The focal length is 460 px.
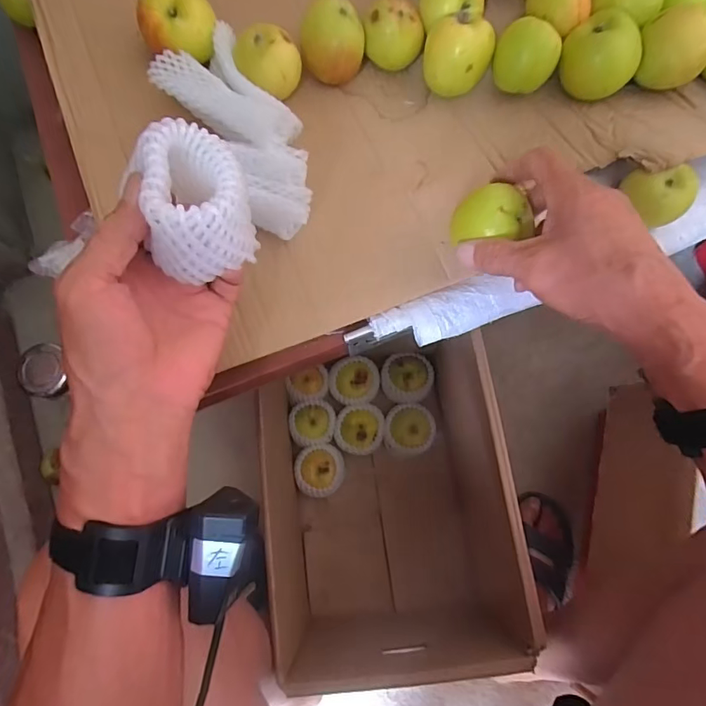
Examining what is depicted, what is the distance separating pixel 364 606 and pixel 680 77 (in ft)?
2.367

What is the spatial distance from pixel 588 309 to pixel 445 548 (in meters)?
0.533

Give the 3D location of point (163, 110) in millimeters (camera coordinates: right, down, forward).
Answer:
(-179, -229, 436)

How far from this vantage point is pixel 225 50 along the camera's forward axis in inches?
15.98

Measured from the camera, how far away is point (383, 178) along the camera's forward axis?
1.345 feet

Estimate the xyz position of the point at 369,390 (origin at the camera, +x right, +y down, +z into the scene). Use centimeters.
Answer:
(2.7, 6.0, 73.7)

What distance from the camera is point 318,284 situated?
0.379 m

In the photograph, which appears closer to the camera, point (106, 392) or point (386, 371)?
point (106, 392)

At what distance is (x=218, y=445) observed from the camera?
2.325 feet

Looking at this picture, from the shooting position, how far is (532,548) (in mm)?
675

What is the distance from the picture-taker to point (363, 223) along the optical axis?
396 millimetres

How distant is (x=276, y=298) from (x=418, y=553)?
0.503 m

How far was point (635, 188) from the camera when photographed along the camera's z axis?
0.375m

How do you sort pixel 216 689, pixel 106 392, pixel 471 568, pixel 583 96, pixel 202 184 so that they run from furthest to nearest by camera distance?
pixel 471 568, pixel 583 96, pixel 216 689, pixel 202 184, pixel 106 392

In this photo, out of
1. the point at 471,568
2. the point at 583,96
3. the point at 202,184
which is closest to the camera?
the point at 202,184

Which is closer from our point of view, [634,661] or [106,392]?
[106,392]

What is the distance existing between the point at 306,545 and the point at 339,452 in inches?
5.84

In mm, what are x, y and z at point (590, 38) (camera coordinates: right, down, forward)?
(200, -266, 390)

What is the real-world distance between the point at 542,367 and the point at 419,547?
36.9cm

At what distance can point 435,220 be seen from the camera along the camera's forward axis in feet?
1.292

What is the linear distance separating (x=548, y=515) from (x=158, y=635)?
2.016 feet

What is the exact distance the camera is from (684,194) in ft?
1.202

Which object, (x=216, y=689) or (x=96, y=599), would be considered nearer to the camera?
(x=96, y=599)
